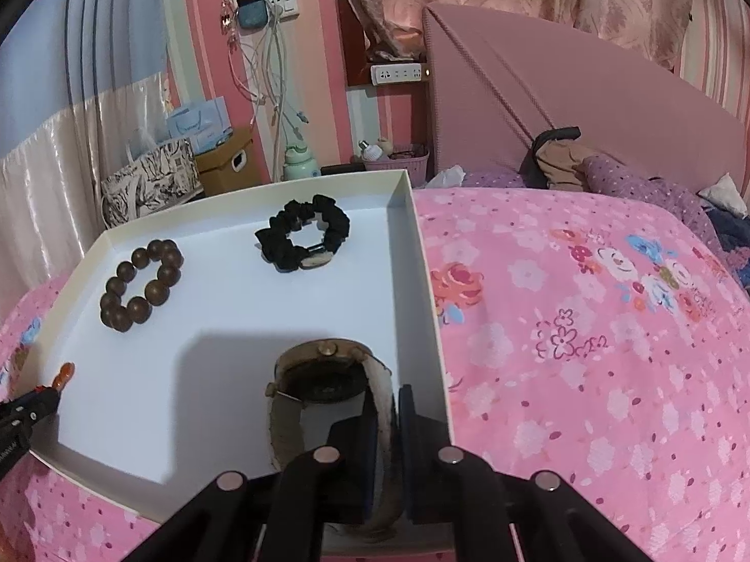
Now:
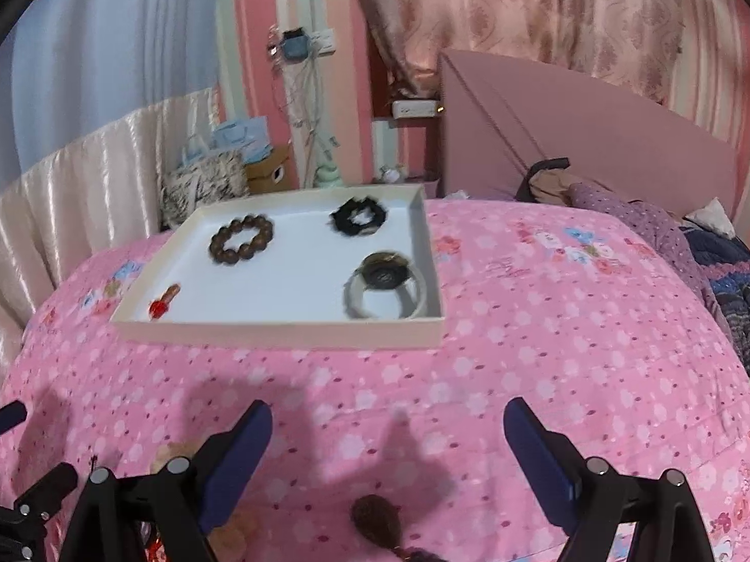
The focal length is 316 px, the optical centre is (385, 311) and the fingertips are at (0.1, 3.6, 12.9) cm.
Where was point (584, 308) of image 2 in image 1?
[684, 408]
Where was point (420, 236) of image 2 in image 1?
[409, 263]
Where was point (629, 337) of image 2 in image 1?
[729, 446]
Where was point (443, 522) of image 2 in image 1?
out of view
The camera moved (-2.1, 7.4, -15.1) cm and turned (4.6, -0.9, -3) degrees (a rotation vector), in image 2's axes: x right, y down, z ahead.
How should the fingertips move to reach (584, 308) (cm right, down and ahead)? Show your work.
In image 1: (684, 408)
Lens distortion: too large to triangulate
Estimated depth: about 25.4 cm
Right of the camera: about 18.7 cm
Down from the camera: about -0.3 cm
Offset = (right, down, depth) - fingertips = (18.7, -0.3, 25.4) - (0.1, 3.6, 12.9) = (18.6, -3.9, 12.5) cm
Between the fingers? no
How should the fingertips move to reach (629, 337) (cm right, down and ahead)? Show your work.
In image 1: (729, 446)
Lens distortion: too large to triangulate
Estimated depth: about 22.7 cm
Right of the camera: about 22.6 cm
Down from the camera: about 2.4 cm
Offset = (right, down, depth) - fingertips = (22.6, 2.4, 22.7) - (0.1, 3.6, 12.9) = (22.5, -1.2, 9.8) cm
Between the fingers? no
